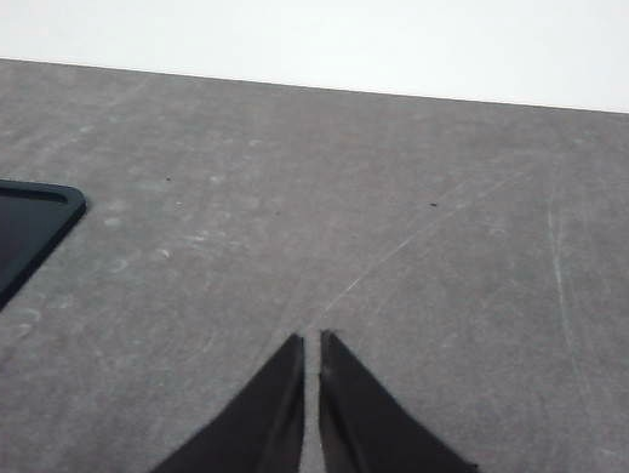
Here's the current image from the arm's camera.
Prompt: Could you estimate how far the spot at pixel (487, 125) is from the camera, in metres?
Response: It's 0.629 metres away.

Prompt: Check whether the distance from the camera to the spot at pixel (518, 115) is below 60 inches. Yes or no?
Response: yes

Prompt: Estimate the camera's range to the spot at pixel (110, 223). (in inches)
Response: It's 15.7 inches away.

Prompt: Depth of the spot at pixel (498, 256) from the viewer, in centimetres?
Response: The depth is 39.7 centimetres.

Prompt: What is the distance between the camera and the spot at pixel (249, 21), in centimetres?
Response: 66.8 centimetres from the camera.

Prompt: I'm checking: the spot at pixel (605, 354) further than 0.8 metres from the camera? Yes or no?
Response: no

